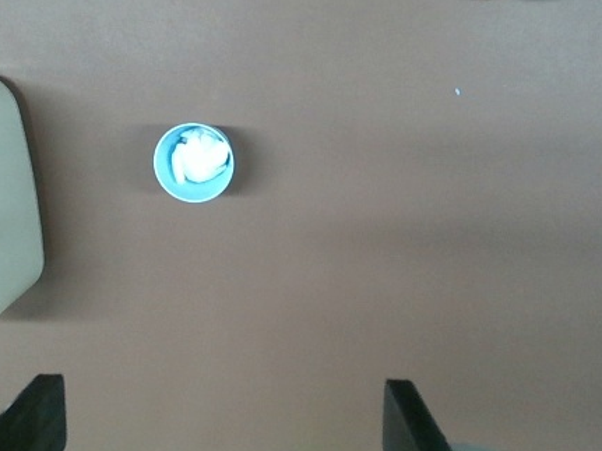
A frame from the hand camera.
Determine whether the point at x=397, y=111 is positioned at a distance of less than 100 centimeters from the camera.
Yes.
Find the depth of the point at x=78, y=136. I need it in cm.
About 57.7 centimeters.
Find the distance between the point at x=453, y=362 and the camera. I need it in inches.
About 26.4 inches.
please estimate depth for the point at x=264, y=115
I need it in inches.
About 22.8 inches.
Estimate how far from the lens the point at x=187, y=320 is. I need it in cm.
About 64.5 centimeters.
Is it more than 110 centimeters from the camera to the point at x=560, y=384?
No.
